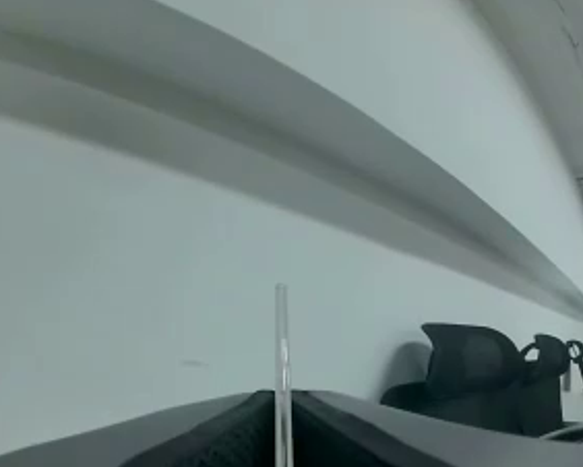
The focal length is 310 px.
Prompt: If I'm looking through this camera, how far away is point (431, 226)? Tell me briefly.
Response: That's 865 millimeters.

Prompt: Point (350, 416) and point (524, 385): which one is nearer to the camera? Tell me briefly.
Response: Pretty sure it's point (350, 416).

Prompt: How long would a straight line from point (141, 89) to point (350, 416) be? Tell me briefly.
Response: About 533 millimeters apart.

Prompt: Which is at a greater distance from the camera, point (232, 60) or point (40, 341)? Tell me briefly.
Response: Point (232, 60) is further away.

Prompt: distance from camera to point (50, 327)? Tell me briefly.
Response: 324 millimeters.

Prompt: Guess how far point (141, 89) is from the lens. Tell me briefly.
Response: 450 millimeters.

